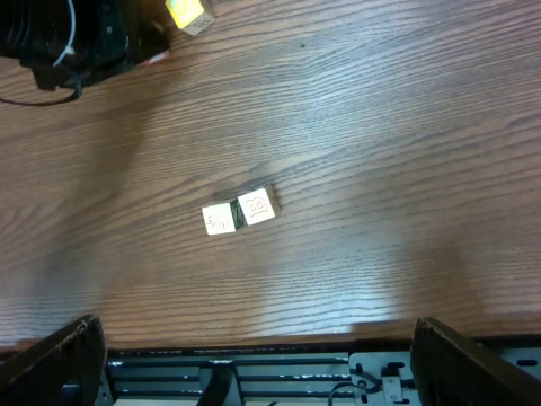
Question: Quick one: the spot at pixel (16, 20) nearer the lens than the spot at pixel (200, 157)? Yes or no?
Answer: yes

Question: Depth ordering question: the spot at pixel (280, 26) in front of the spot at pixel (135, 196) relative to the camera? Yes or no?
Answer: yes

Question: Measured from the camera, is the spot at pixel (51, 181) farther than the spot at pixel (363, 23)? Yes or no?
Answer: yes

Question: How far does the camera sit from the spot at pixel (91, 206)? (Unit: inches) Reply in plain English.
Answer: The depth is 17.2 in.

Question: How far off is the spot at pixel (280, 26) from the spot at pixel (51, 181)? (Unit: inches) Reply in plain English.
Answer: Best guess: 13.0 in.

